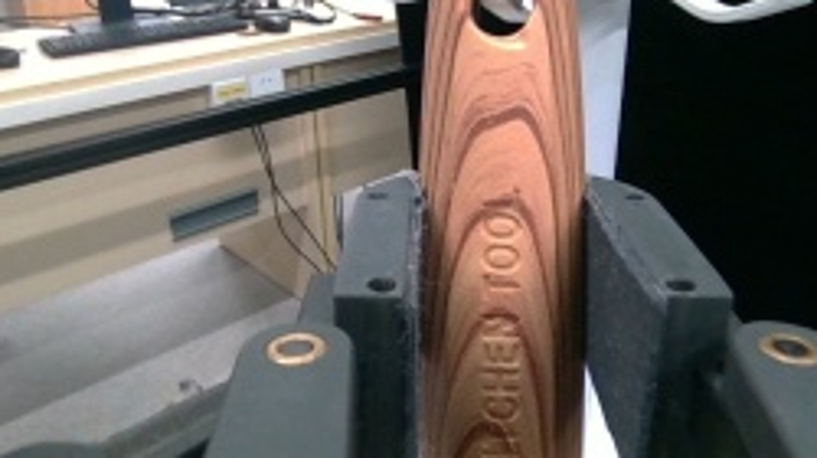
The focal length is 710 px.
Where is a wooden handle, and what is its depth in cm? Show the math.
Position in the image: (504, 103)
Endpoints: (429, 212), (580, 212)
Size in pixels = 580 − 429 = 151 px
True size ≈ 2.1 cm
Depth = focal length × true size ÷ size in pixels = 710 × 2.1 ÷ 151 = 9.9 cm
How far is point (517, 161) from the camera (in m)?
0.095
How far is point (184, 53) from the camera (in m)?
1.433
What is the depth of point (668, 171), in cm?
132.9
